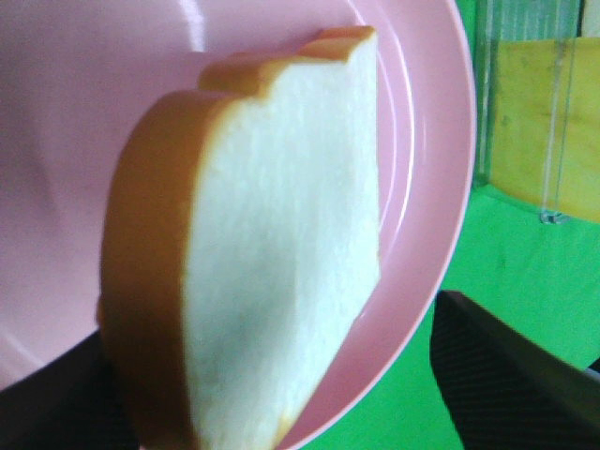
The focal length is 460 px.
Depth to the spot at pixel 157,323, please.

around 7.7 cm

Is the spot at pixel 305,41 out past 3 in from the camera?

yes

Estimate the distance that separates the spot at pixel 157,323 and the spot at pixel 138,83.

around 8.7 cm

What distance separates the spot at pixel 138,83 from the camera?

around 13.9 cm

